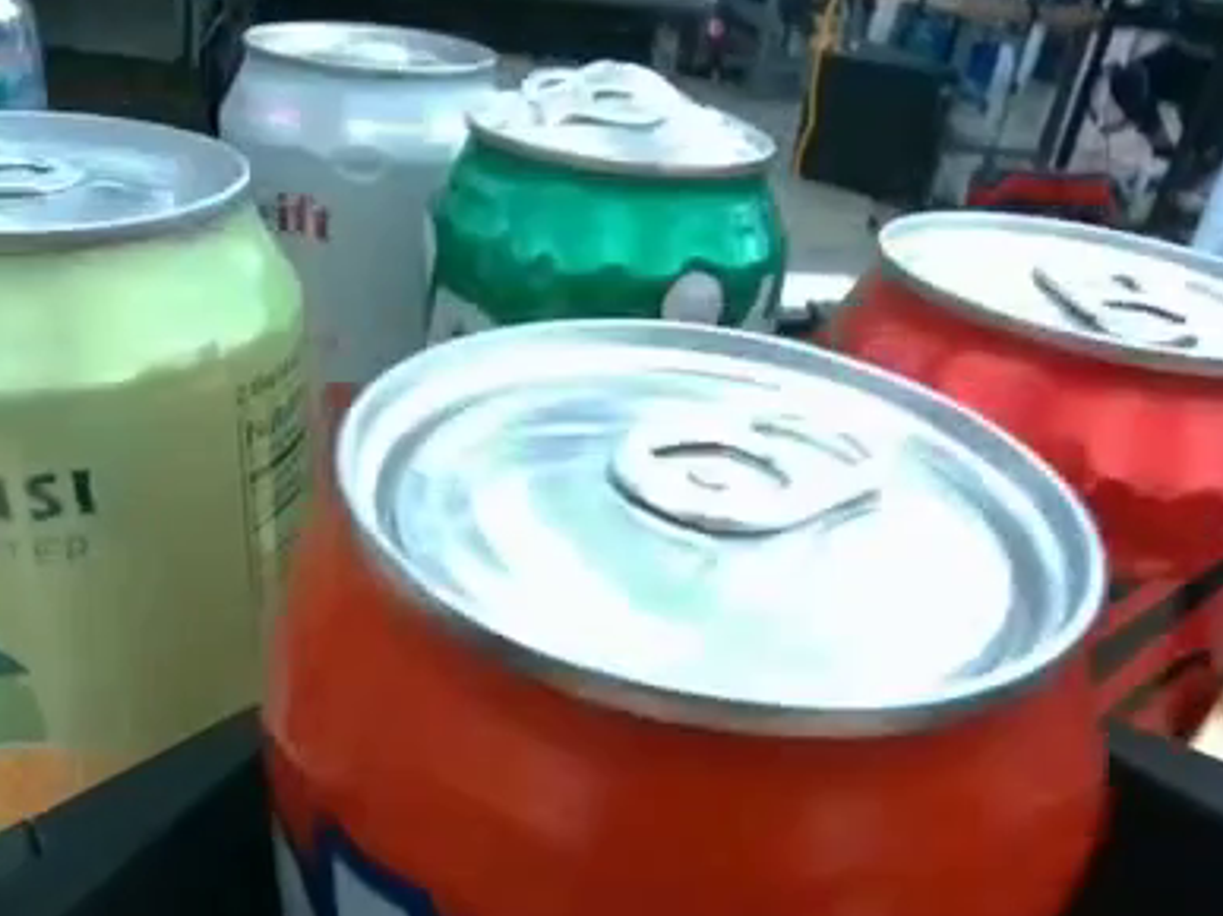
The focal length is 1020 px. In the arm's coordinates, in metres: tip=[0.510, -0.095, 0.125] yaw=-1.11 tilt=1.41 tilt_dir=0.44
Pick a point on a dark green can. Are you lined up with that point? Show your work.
Dark green can: pixel (605, 216)
Where the gripper would land if lowered vertically: (669, 726)
Offset right in the picture ≈ -0.009 m
Offset up in the picture ≈ 0.081 m
Picture right, in the arm's axes = (cos(yaw), sin(yaw)) = (cos(-1.11), sin(-1.11)) = (0.445, -0.896)
Picture up, in the arm's axes = (-sin(yaw), cos(yaw)) = (0.896, 0.445)
Move = offset right × picture right + offset up × picture up = -0.009 × (0.445, -0.896) + 0.081 × (0.896, 0.445) = (0.069, 0.044) m
Goal = tip + move = (0.510, -0.095) + (0.069, 0.044) = (0.579, -0.051) m
Distance to move = √(0.069² + 0.044²) = 0.082 m
Lined up (within 0.02 m)? 0.082 ≥ 0.02, so no
